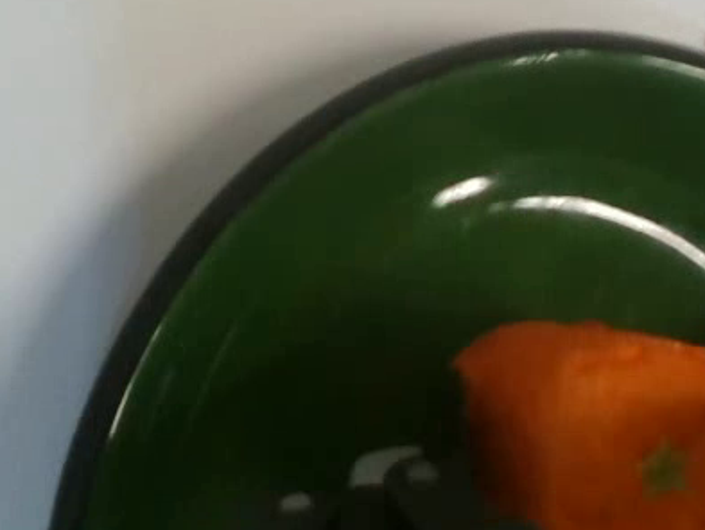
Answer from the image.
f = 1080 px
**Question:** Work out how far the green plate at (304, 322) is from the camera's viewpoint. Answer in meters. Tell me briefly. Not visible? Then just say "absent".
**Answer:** 0.223m, roughly.

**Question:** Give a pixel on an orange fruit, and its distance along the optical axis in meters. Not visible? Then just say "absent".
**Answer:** (625, 451), 0.158m

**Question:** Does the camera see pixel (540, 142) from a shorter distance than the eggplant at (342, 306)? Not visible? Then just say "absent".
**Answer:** absent

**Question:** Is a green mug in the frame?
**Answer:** No.

